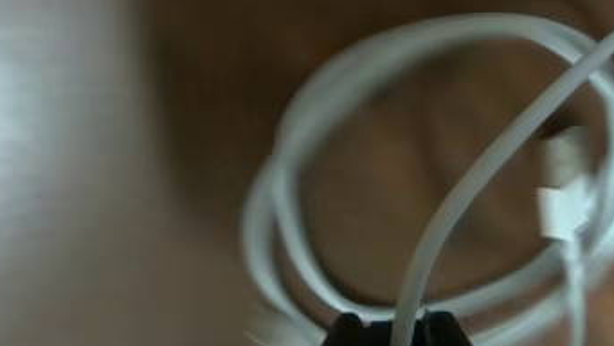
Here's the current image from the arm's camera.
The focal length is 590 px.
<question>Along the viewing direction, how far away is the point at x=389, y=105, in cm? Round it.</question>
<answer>13</answer>
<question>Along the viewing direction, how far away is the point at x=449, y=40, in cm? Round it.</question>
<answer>12</answer>
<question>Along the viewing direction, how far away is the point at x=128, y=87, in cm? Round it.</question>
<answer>11</answer>
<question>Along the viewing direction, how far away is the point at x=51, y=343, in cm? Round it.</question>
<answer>13</answer>
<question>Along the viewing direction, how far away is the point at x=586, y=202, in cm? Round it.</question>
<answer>15</answer>
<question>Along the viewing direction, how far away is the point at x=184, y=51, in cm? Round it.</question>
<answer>11</answer>
